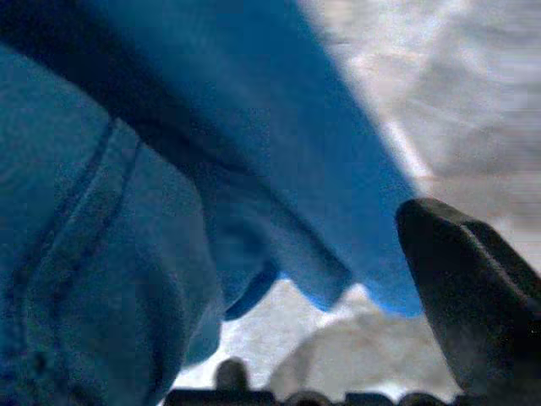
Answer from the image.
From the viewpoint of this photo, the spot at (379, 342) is 610 millimetres away.
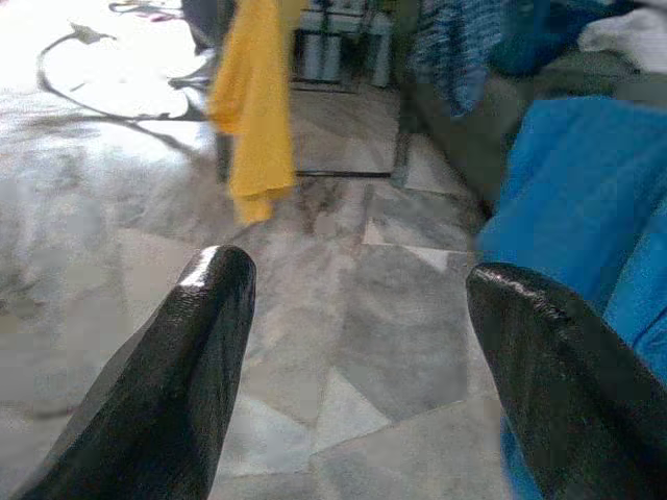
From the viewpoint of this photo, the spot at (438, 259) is 1181 millimetres away.
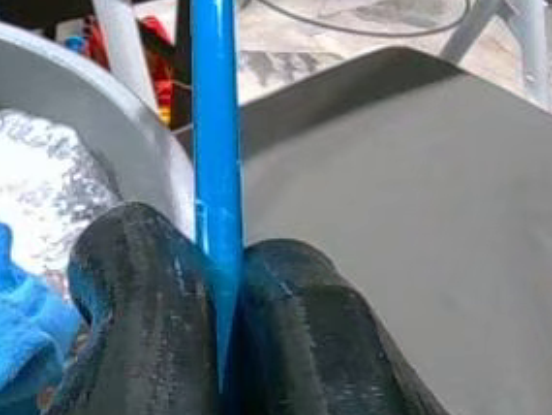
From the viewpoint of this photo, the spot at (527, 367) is 538 millimetres away.
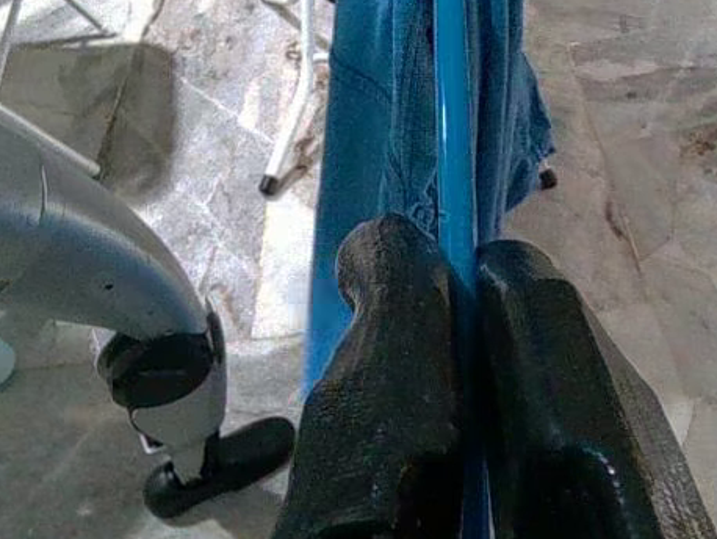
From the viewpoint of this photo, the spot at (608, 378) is 64 millimetres away.
